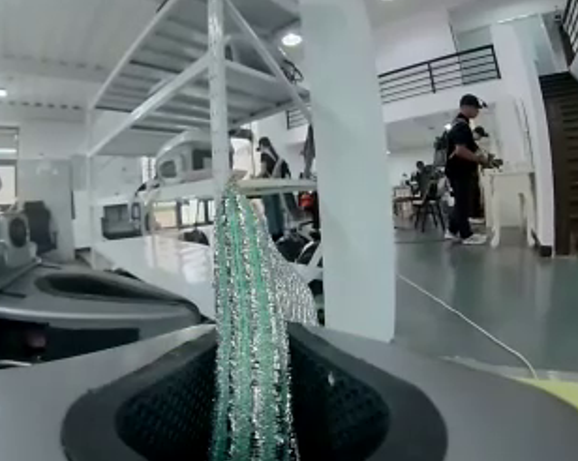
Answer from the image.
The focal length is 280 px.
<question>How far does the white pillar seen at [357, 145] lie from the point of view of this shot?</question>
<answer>106.2 centimeters.</answer>
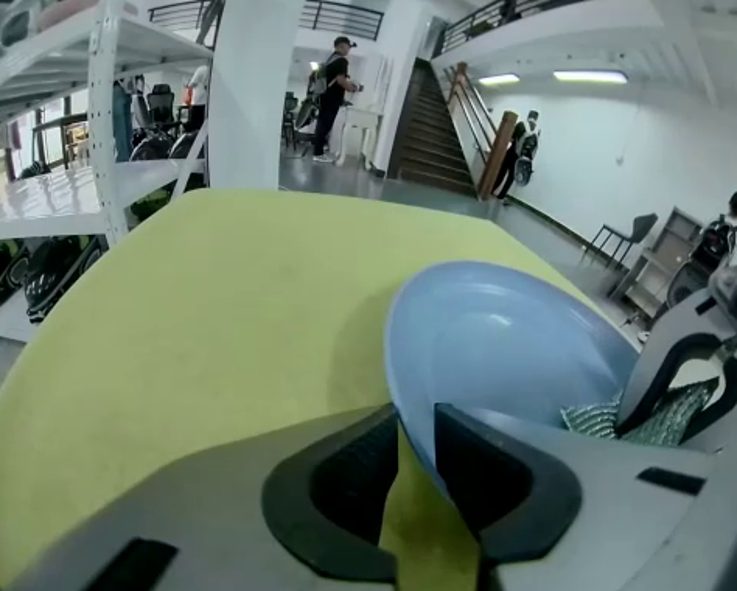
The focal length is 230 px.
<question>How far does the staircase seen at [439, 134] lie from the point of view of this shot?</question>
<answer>327.3 centimeters.</answer>
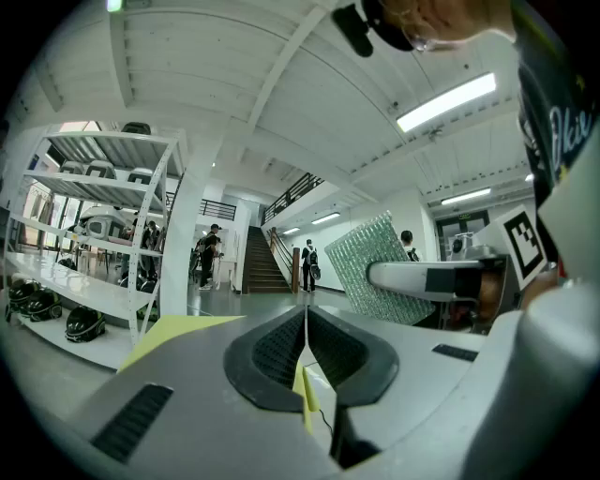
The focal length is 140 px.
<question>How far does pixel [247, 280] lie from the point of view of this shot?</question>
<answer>325.7 centimeters.</answer>
